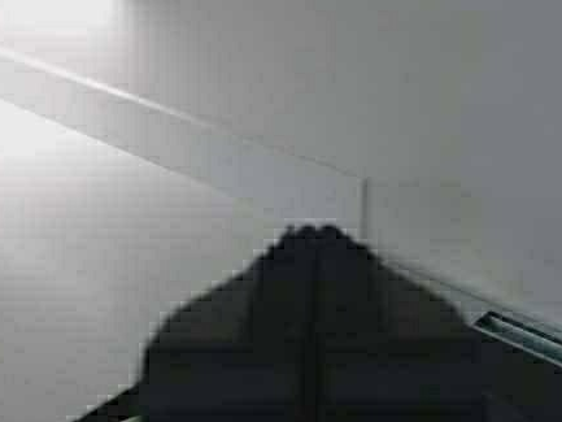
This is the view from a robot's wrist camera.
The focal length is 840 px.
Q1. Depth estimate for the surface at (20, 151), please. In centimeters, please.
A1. about 142.1 centimeters

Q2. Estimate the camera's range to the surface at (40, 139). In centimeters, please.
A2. about 147.2 centimeters

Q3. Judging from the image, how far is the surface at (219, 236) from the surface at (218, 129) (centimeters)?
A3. about 18.2 centimeters

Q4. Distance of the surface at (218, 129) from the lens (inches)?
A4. about 48.8 inches

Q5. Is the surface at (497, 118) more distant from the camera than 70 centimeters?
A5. yes

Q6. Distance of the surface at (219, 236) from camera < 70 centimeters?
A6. no

